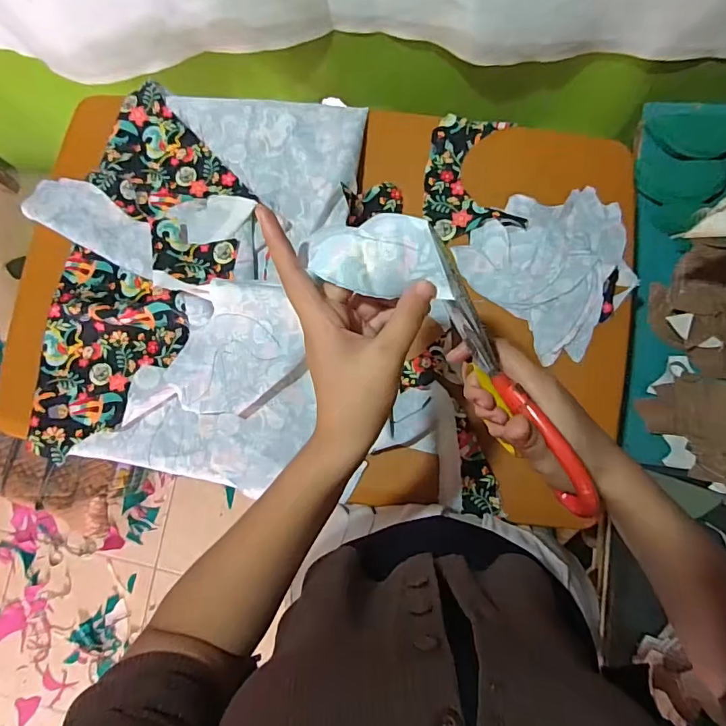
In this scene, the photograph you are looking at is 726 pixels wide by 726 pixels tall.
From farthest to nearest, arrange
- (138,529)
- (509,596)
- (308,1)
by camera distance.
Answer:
(138,529) > (308,1) > (509,596)

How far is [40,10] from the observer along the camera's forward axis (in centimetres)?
64.6

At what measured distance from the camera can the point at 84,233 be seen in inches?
24.08

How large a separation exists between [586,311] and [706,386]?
21.5cm

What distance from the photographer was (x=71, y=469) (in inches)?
40.77

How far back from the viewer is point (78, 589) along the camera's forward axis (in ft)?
4.124

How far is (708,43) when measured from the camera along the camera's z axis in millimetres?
648

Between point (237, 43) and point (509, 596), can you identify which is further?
point (237, 43)

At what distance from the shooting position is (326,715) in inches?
8.46

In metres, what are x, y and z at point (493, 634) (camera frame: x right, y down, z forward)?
(0.071, 0.148, 0.264)

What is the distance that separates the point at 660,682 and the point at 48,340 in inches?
32.71

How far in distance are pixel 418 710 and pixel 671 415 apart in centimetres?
55.5

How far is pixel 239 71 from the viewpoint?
88.1 centimetres

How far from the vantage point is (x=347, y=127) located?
605 mm

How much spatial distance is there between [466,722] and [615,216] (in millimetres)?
553

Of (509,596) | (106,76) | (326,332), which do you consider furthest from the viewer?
(106,76)

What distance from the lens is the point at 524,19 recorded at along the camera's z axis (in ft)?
2.072

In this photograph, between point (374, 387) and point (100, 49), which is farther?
point (100, 49)

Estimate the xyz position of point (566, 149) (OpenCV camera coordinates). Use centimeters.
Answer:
(25.3, -26.5, 60.2)

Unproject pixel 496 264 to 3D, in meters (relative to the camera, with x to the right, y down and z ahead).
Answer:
(0.160, -0.118, 0.577)

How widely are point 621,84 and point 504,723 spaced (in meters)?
0.850

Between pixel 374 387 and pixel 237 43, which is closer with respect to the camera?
pixel 374 387

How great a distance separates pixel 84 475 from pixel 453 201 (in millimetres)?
948
